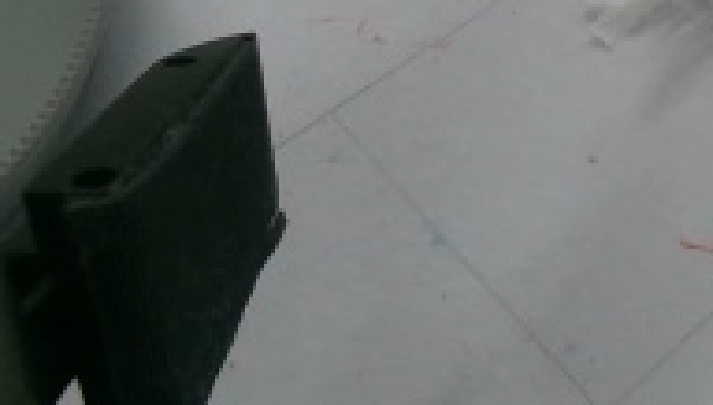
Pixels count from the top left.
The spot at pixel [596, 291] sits 163 millimeters from the camera.
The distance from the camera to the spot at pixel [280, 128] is 196 millimeters.
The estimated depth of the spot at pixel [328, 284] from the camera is 175 millimeters.
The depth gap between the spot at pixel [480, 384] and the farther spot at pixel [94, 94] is 49 millimeters.
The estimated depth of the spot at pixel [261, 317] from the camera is 174 millimeters.
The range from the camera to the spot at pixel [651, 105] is 180 millimeters.
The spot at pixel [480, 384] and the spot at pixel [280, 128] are 77 millimeters apart.
